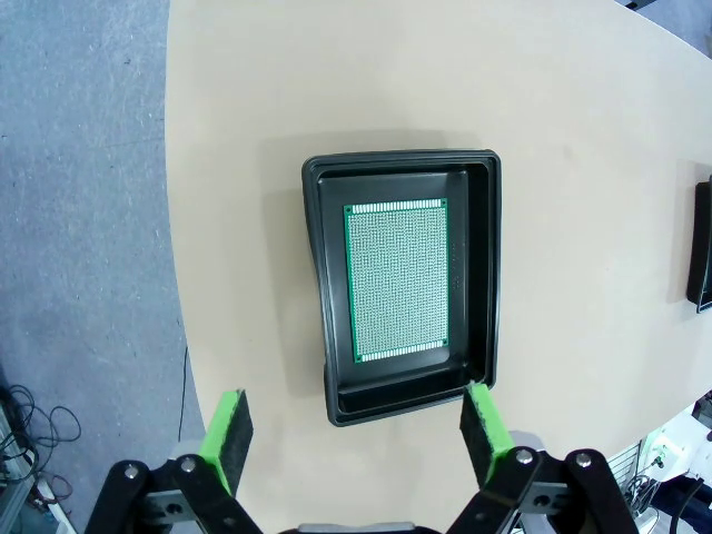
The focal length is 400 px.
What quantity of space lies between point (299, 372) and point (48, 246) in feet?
3.671

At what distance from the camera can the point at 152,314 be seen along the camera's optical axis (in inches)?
43.12

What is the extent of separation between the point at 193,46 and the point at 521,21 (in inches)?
10.52

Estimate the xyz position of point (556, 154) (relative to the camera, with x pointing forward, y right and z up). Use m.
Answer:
(0.316, 0.178, 0.105)

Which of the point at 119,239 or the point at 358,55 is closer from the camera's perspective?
the point at 358,55

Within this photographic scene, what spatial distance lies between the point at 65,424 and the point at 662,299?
1.646 metres

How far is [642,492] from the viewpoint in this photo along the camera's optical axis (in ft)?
2.477

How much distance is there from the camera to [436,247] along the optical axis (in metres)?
0.298

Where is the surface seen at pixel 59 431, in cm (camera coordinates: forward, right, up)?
(107.3, -105.9, -56.6)

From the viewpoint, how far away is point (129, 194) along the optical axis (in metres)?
1.005

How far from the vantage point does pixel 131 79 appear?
92.8cm

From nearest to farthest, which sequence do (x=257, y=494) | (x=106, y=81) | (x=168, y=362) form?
(x=257, y=494), (x=106, y=81), (x=168, y=362)

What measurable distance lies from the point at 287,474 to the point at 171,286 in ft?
3.042

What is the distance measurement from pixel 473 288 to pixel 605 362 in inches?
9.35

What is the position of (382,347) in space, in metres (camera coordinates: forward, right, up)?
(0.305, 0.020, -0.058)

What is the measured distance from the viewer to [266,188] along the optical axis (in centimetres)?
25.9

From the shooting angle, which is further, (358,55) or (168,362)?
(168,362)

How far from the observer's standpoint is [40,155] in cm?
89.2

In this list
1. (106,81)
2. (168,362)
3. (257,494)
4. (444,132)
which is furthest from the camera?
(168,362)

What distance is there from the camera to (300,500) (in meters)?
0.322

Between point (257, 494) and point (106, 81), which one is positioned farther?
point (106, 81)

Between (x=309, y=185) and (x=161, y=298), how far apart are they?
1026 millimetres

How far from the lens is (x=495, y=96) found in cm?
28.9
